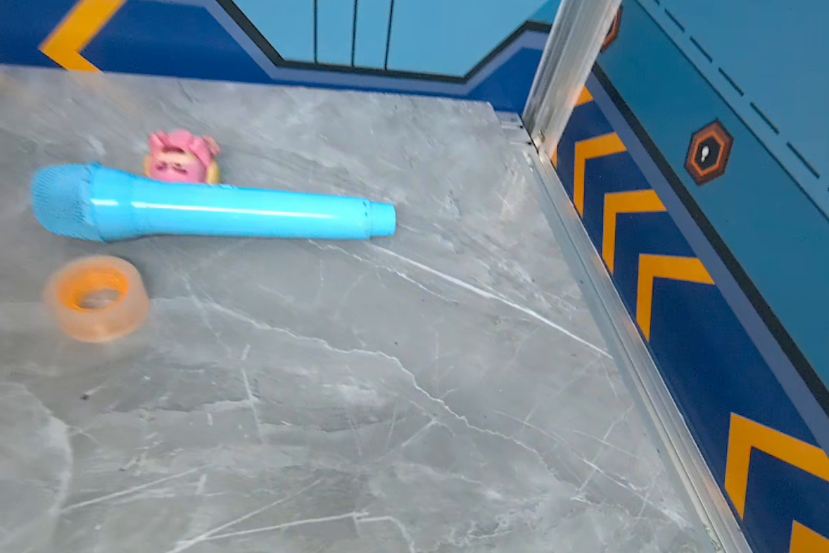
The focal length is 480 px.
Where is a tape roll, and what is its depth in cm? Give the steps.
Position in the image: (97, 302)
Endpoints: (82, 258), (109, 340)
Size in pixels = √((109 − 82)² + (340 − 258)²) = 86 px
Actual size ≈ 5.3 cm
Distance = focal length × actual size / size in pixels = 480 × 5.3 / 86 = 29.6 cm
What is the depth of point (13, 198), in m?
0.33
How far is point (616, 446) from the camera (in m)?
0.34
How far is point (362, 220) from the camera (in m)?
0.37
